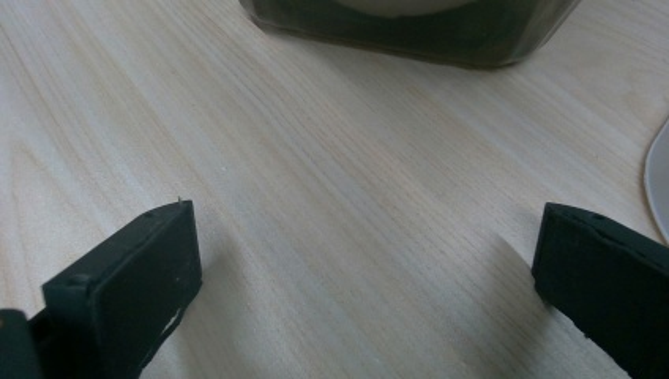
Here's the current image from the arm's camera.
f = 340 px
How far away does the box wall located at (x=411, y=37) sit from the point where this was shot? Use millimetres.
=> 124 mm
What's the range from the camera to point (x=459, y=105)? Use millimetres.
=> 124 mm
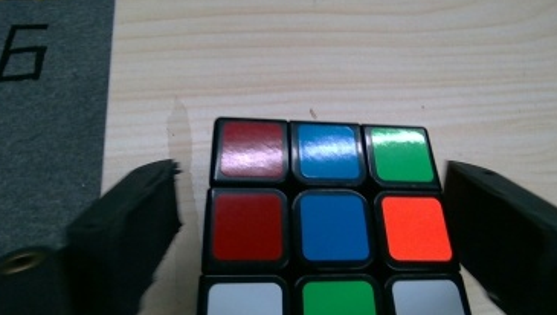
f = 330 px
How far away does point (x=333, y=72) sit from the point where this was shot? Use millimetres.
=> 168 mm
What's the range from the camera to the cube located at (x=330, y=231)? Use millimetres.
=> 72 mm
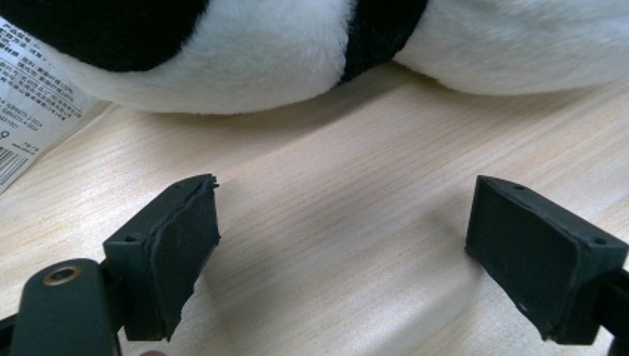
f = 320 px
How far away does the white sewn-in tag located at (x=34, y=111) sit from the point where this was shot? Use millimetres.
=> 110 mm
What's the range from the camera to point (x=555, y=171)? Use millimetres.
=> 116 mm
